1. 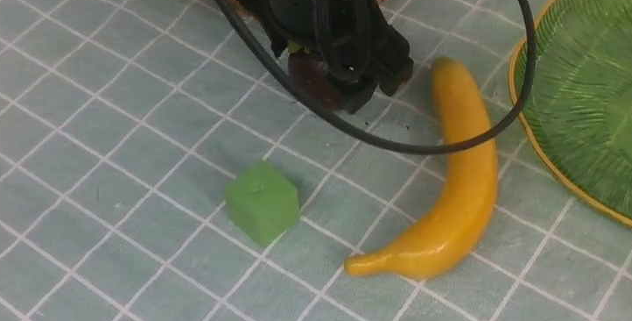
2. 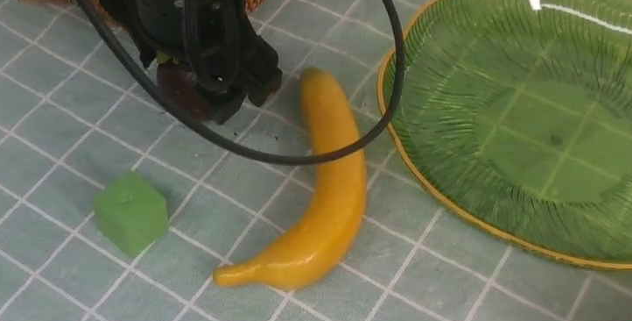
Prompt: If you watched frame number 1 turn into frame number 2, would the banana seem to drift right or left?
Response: Left

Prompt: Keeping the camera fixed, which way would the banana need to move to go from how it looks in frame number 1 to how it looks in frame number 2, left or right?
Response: Left

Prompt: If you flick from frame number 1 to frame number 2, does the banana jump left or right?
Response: Left

